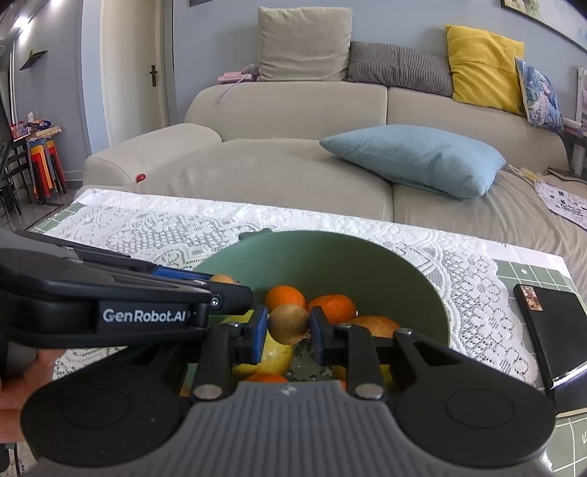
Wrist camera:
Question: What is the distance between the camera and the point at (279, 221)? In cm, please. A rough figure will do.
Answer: 46 centimetres

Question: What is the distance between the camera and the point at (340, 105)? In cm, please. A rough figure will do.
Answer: 104 centimetres

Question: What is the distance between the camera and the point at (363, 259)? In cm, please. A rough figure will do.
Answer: 25 centimetres

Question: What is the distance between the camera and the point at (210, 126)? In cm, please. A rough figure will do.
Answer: 122 centimetres

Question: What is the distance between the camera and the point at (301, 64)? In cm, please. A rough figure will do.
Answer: 106 centimetres

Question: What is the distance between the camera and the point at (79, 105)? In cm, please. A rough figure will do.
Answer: 159 centimetres

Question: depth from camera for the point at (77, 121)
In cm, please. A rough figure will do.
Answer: 168 centimetres

